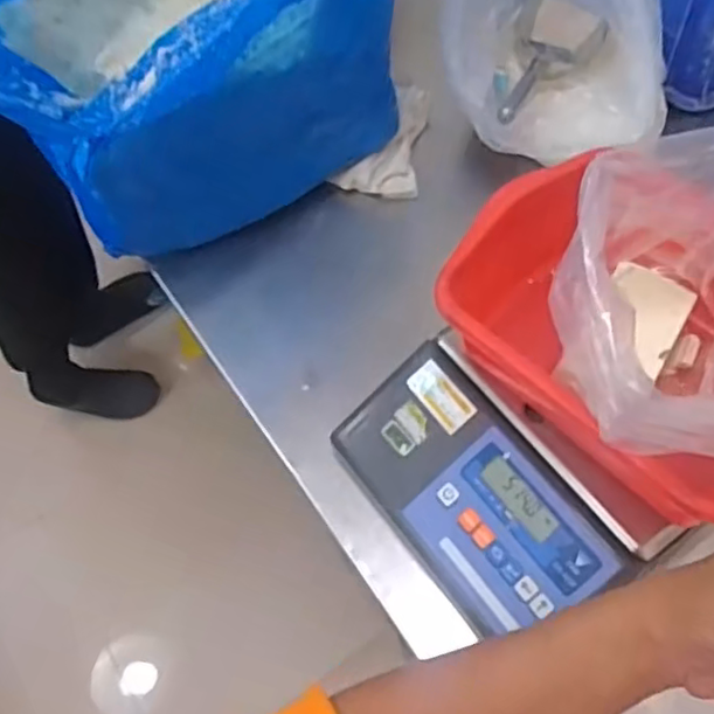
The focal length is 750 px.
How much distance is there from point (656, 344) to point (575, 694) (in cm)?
28.0

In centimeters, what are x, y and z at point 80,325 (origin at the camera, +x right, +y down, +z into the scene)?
(-57.8, -6.5, 162.7)

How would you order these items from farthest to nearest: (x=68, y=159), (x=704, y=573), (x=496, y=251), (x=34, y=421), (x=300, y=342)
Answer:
(x=34, y=421)
(x=300, y=342)
(x=68, y=159)
(x=496, y=251)
(x=704, y=573)

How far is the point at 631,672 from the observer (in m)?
0.347

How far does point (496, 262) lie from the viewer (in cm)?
58.1

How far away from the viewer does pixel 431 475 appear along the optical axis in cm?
61.0

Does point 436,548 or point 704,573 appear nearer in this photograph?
point 704,573

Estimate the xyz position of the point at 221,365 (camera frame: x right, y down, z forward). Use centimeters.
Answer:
(-12.8, 0.8, 72.9)

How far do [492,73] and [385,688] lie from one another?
2.019 ft

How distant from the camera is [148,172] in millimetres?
696

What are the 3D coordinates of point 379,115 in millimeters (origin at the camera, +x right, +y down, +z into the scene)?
(26, -258, 810)

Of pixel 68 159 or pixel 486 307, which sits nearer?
pixel 486 307

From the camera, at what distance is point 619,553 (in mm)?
531

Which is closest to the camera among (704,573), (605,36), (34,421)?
(704,573)

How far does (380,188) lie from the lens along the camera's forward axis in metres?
0.832

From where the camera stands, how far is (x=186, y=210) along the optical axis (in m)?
0.762

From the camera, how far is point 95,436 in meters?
1.759

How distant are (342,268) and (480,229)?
236 mm

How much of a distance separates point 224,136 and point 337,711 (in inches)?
20.80

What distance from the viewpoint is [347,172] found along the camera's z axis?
2.749 ft

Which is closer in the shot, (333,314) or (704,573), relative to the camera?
(704,573)

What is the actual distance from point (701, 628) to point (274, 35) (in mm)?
577

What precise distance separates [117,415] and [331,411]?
1.146m
